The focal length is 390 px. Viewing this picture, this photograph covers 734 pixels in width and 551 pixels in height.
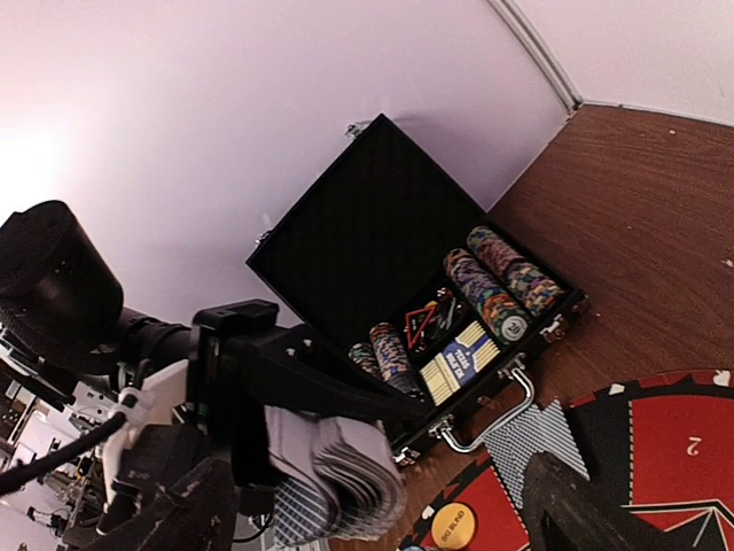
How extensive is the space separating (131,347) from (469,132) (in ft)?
1.849

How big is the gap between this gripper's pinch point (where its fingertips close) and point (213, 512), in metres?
0.045

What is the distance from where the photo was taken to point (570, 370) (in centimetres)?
32.8

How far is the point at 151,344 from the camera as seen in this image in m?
0.173

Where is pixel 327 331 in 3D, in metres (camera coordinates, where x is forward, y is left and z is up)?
(0.579, 0.068, -0.088)

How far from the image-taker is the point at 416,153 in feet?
1.714

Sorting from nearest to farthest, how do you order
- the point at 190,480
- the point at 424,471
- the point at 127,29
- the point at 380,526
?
the point at 190,480
the point at 380,526
the point at 424,471
the point at 127,29

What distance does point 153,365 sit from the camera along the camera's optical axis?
161 millimetres

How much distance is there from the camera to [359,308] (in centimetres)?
56.8

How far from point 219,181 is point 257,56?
0.626 feet

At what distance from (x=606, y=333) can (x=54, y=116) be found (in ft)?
2.536

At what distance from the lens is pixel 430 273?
0.530 meters

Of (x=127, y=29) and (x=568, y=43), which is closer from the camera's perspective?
(x=127, y=29)

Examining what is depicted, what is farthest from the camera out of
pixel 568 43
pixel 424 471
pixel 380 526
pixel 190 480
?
pixel 568 43

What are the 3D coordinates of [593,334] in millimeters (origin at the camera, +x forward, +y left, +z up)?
(330, -212, -59)

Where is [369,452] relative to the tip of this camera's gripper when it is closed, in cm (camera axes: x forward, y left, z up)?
(3.6, 0.3, -0.9)

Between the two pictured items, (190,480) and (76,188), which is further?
(76,188)

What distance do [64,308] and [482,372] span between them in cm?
34.3

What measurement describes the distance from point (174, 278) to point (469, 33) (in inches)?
24.06

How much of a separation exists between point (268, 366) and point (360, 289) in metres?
0.418

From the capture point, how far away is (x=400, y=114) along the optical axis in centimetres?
55.4

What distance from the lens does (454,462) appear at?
1.187ft

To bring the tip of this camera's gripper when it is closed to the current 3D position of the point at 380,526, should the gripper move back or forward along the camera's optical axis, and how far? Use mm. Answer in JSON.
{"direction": "forward", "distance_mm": 33}

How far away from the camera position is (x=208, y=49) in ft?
1.479

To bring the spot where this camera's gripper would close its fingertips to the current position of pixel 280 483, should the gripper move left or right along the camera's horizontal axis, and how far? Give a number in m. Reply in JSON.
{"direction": "left", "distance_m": 0.037}

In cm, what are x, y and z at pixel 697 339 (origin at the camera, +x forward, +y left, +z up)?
(24.2, -27.0, -5.5)
